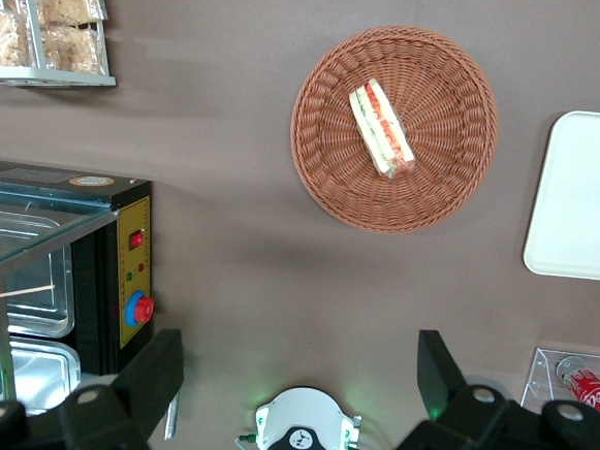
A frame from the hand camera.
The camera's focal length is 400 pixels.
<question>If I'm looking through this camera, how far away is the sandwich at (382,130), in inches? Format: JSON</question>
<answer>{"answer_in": 20.8}</answer>
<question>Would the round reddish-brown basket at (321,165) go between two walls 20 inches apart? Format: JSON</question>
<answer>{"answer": true}</answer>
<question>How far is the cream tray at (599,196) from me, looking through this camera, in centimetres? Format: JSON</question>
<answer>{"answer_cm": 63.0}</answer>
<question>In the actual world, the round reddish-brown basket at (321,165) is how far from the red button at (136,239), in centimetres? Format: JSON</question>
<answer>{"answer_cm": 31.5}</answer>
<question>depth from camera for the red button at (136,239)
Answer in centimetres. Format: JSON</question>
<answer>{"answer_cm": 63.1}</answer>
